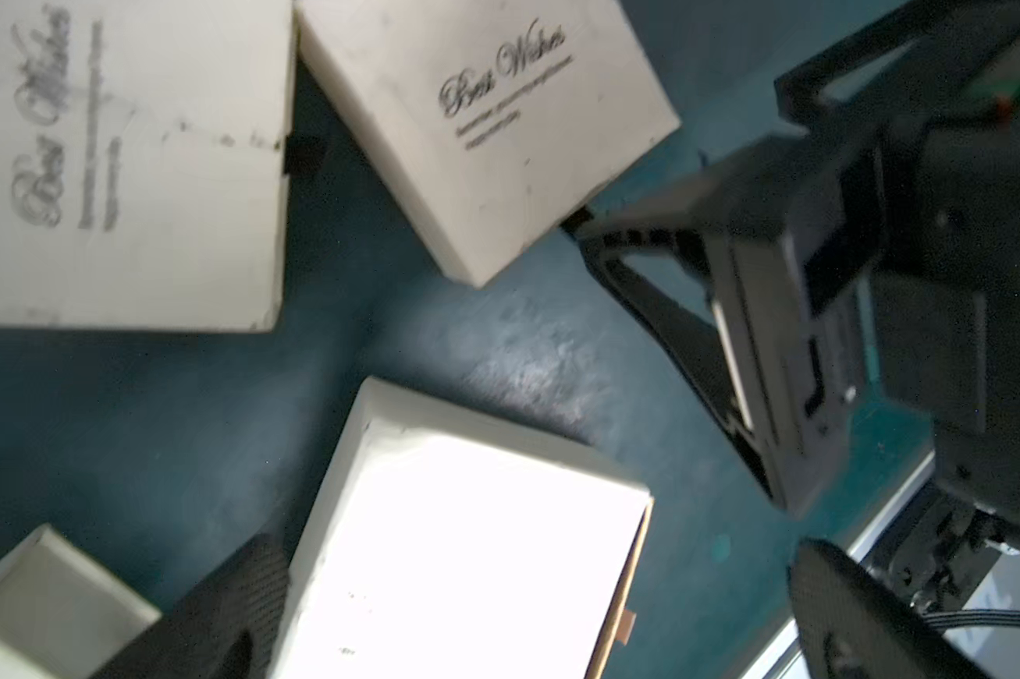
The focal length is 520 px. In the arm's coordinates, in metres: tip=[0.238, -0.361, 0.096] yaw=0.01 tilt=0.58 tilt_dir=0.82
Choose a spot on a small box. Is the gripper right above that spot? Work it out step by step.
Small box: pixel (467, 45)
Going straight down, the gripper lands at: (471, 470)
Error right in the picture ≈ 0.000 m
Error up in the picture ≈ 0.102 m
Picture right, in the arm's axes = (cos(yaw), sin(yaw)) = (cos(0.01), sin(0.01)) = (1.000, 0.010)
Picture up, in the arm's axes = (-sin(yaw), cos(yaw)) = (-0.010, 1.000)
Move = error right * picture right + error up * picture up = 0.000 * (1.000, 0.010) + 0.102 * (-0.010, 1.000) = (-0.001, 0.102) m
Target = tip + move = (0.238, -0.361) + (-0.001, 0.102) = (0.237, -0.259) m
Length of the move = sqrt((-0.001)^2 + 0.102^2) = 0.102 m
Lined up (within 0.02 m)? 0.102 >= 0.02, so no
